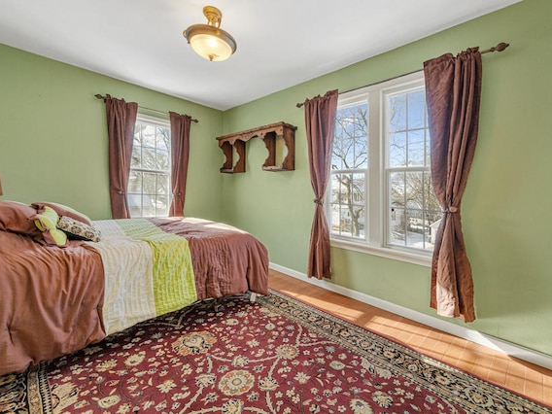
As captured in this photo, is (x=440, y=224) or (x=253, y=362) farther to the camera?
(x=440, y=224)

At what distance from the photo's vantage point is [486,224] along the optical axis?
2042 millimetres

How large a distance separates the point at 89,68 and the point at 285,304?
3.58m

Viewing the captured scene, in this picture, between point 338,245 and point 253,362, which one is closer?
point 253,362

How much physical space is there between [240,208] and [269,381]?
10.0 feet

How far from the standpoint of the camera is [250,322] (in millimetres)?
2258

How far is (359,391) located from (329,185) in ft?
7.15

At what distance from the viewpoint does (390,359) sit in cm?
180

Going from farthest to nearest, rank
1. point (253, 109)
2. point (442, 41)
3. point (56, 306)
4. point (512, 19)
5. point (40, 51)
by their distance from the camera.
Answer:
point (253, 109) → point (40, 51) → point (442, 41) → point (512, 19) → point (56, 306)

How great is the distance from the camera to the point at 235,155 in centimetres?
439

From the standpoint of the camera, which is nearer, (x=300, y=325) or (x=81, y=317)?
(x=81, y=317)

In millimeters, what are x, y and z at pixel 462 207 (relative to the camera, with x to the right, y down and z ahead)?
(1570, 4, 2147)

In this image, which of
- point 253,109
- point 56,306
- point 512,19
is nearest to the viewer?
point 56,306

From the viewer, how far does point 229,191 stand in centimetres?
457

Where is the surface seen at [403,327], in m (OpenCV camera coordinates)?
(1.13, 1.07, 2.27)

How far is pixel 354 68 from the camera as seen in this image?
288 cm

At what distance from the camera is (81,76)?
3.13 m

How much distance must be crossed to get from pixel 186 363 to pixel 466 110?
110 inches

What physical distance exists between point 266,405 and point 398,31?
3.04 m

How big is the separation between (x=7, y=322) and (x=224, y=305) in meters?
1.52

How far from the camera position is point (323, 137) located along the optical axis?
304 centimetres

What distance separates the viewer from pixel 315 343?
1965 mm

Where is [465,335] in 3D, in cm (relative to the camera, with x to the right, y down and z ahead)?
(158, 107, 211)
